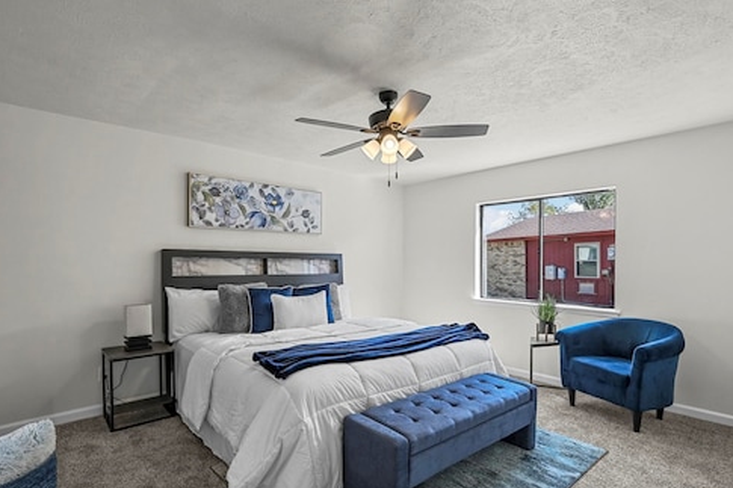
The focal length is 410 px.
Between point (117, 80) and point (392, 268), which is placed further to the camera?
point (392, 268)

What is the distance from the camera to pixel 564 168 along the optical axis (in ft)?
14.9

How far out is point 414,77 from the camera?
266 cm

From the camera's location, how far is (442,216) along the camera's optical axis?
5.71 m

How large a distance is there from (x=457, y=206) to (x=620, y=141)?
2.00 m

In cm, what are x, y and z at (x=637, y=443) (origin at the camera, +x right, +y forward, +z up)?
(200, 300, -148)

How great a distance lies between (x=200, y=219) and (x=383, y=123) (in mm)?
2309

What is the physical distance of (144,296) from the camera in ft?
12.1

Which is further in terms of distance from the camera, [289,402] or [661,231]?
[661,231]

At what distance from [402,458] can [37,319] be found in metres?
3.07

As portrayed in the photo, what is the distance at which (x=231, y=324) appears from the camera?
3612 millimetres

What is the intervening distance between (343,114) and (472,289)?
3.08m

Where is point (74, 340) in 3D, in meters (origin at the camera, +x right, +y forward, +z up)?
(-2.44, 3.32, -0.81)

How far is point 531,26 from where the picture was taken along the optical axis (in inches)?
83.8

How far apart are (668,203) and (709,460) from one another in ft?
7.03

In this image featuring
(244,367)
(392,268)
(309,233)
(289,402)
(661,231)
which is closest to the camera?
(289,402)

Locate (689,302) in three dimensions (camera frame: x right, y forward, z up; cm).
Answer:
(284, 364, -53)

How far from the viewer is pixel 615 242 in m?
4.12

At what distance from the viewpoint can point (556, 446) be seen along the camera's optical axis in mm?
2933

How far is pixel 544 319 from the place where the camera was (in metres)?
4.31

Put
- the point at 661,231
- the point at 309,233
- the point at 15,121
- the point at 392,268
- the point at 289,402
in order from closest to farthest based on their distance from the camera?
the point at 289,402 < the point at 15,121 < the point at 661,231 < the point at 309,233 < the point at 392,268

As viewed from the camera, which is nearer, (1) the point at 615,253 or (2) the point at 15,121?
(2) the point at 15,121

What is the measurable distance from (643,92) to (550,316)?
2.26 metres
